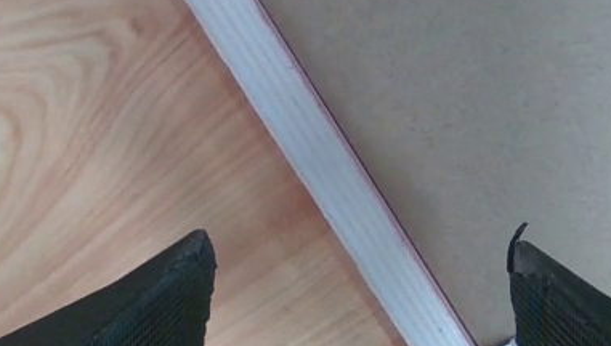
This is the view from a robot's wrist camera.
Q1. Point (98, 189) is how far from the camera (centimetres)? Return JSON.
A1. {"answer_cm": 20.0}

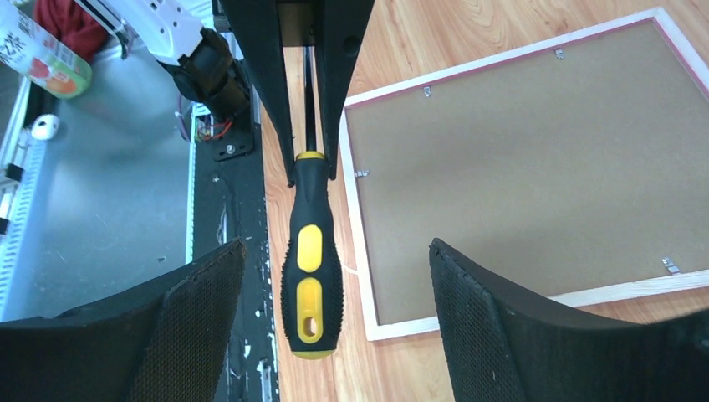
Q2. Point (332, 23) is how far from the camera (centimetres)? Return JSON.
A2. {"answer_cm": 14.2}

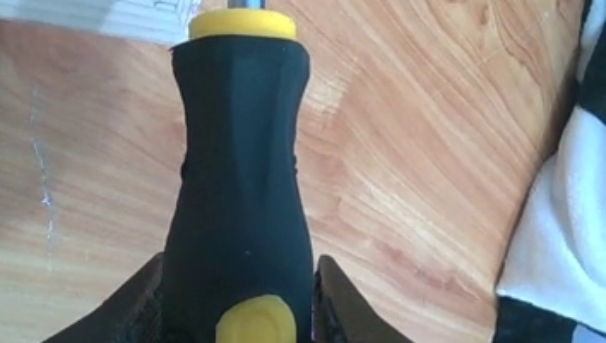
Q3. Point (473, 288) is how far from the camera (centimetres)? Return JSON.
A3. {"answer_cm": 45.9}

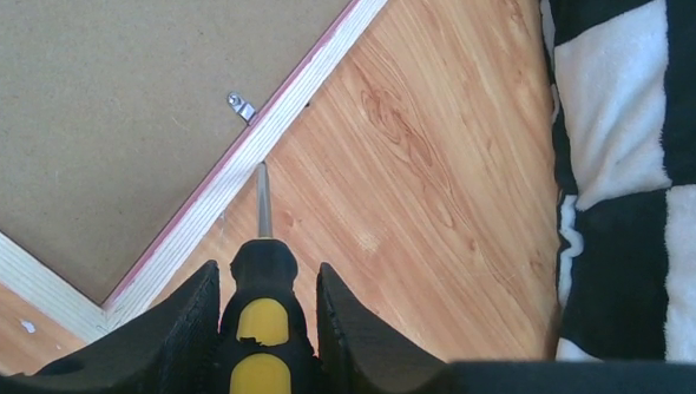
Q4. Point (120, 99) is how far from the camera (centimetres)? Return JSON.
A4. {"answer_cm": 21.1}

